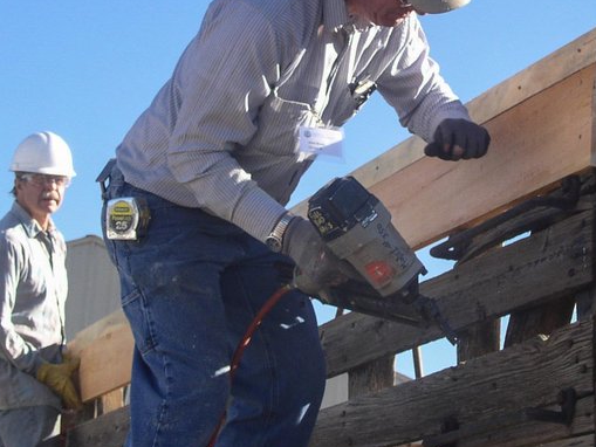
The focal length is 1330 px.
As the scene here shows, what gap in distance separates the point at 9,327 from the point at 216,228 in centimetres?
266

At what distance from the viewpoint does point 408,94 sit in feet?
14.0

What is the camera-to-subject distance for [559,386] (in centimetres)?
340

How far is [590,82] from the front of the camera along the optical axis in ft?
11.5

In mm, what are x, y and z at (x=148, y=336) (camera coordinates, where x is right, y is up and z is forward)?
(-436, -328, 3910)

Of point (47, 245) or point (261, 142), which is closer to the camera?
point (261, 142)

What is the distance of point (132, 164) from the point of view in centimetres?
405

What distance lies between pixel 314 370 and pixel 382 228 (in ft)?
2.21

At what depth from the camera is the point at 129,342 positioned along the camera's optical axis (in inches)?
240

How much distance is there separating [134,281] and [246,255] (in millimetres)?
352

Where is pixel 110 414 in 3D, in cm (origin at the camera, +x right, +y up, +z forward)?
(-85, -87, 614)

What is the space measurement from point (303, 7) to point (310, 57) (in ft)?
0.58

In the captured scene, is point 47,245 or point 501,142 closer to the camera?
point 501,142

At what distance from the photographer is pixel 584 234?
3.46 meters

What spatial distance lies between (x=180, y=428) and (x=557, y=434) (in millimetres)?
1044

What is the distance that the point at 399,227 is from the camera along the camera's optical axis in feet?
15.0

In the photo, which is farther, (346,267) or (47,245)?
(47,245)

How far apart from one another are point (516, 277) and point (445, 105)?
655mm

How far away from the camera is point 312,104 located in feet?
13.0

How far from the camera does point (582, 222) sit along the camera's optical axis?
11.5ft

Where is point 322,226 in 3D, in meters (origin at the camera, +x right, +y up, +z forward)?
(0.07, -0.01, 3.60)
